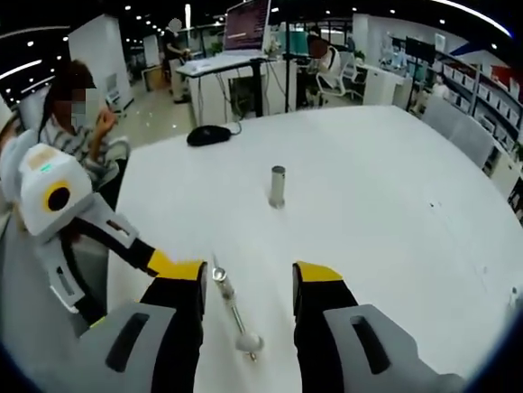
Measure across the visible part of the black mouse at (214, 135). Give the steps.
Physical size ~ 10.4 cm
Edge pixels: (188, 135), (230, 135)
Size in the image = 230 - 188 = 42 px
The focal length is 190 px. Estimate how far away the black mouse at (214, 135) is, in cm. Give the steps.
Distance from the camera = focal length * physical size / size in the image = 190 * 10.4 / 42 = 47.0 cm
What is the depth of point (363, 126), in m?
0.506
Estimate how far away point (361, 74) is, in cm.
259.8
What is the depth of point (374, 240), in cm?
22.1
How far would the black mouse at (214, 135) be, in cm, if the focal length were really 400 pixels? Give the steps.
Distance from the camera = focal length * physical size / size in the image = 400 * 10.4 / 42 = 99.0 cm
